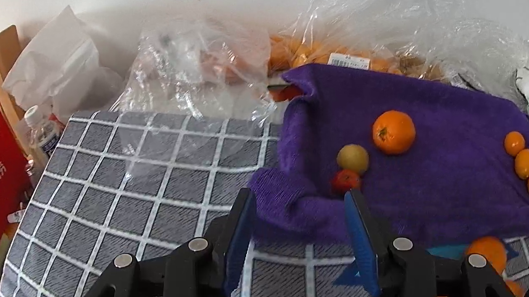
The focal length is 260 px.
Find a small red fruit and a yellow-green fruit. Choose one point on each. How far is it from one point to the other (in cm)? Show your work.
Small red fruit: pixel (346, 181), depth ~ 19.4 cm
Yellow-green fruit: pixel (352, 159), depth ~ 21.0 cm
Offset across the image ~ 1.7 cm
Depth offset = 21.0 - 19.4 = 1.6 cm
Distance = sqrt(offset across the image**2 + depth offset**2) = sqrt(1.7**2 + 1.6**2) = 2.3 cm
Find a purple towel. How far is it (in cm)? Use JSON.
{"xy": [451, 174], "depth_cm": 22.5}
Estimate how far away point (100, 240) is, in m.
0.15
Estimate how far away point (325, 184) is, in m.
0.20
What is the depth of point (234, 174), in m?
0.21
